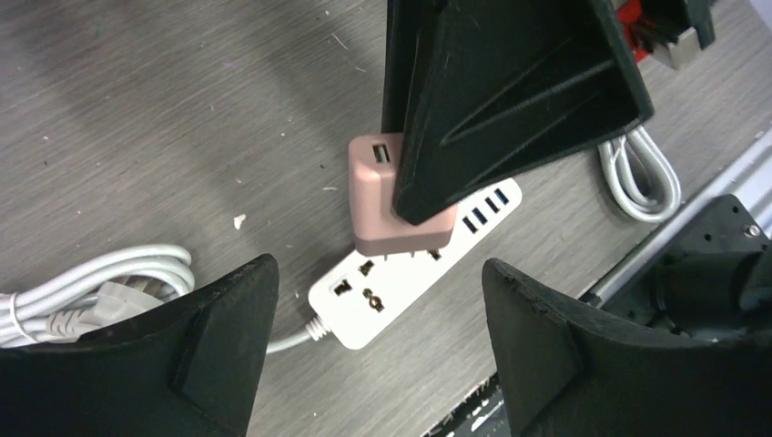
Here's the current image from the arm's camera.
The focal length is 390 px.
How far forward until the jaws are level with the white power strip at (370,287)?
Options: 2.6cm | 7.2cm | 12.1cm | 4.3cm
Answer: 4.3cm
